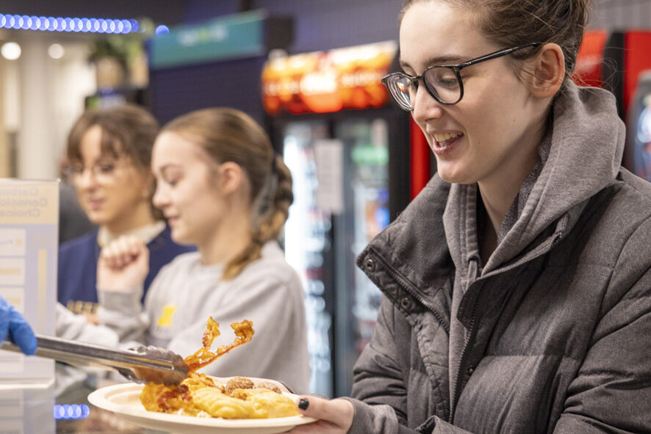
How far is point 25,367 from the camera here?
2.07m

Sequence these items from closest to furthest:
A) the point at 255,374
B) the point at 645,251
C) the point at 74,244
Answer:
the point at 645,251, the point at 255,374, the point at 74,244

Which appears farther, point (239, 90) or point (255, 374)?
point (239, 90)

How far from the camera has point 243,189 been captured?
274 cm

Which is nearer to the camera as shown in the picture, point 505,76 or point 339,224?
point 505,76

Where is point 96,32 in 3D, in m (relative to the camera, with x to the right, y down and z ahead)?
(-2.25, -1.81, 8.84)

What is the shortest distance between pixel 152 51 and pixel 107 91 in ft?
3.25

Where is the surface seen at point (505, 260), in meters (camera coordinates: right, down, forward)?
(0.29, 0.07, 1.49)

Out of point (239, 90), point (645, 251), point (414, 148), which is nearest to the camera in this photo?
point (645, 251)

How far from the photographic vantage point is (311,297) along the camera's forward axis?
5.76 m

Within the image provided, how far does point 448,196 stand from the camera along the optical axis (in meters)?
1.75

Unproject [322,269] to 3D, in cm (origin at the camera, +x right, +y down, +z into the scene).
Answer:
(-2, 33, 564)

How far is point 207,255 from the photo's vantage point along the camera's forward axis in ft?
9.04

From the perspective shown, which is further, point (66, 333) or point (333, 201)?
point (333, 201)

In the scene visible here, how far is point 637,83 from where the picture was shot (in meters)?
3.65

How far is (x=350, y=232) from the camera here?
18.2ft

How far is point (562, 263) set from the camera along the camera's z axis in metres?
1.48

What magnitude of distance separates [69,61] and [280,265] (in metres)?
7.66

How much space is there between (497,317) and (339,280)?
4.07 meters

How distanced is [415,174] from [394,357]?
3050 millimetres

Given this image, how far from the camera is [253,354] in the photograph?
2.35 m

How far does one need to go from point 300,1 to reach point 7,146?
362cm

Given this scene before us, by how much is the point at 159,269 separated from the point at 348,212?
2.27m
